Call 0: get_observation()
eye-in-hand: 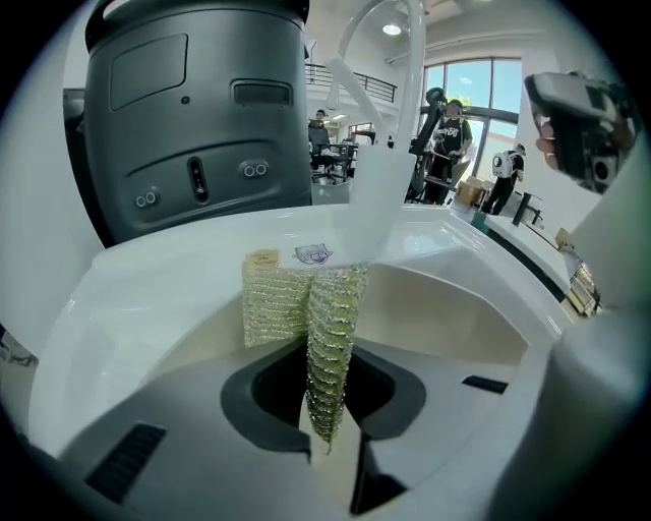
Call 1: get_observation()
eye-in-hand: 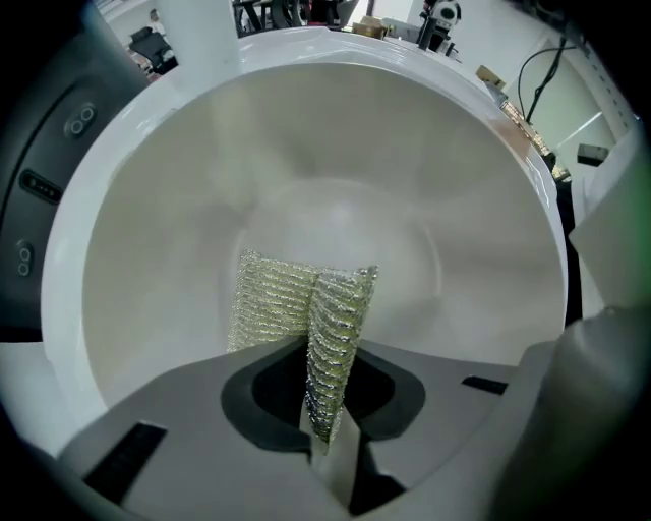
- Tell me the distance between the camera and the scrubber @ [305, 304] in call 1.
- 0.102m
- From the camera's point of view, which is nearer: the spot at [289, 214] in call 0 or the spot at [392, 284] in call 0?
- the spot at [392, 284] in call 0
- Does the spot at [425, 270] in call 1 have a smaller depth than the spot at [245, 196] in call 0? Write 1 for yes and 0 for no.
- 1
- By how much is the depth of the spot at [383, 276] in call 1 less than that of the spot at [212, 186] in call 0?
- 0.123m
